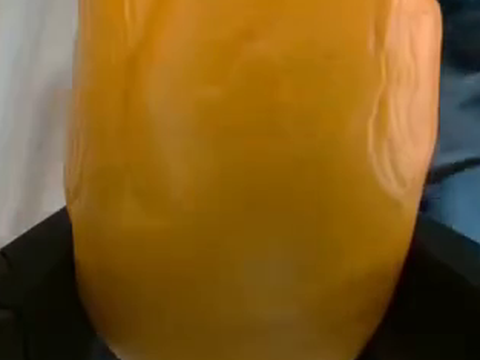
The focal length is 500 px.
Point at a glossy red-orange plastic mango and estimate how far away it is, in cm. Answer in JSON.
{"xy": [253, 135], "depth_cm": 6.5}
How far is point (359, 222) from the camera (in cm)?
6.8
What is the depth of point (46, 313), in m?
0.068
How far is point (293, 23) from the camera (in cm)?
6.3
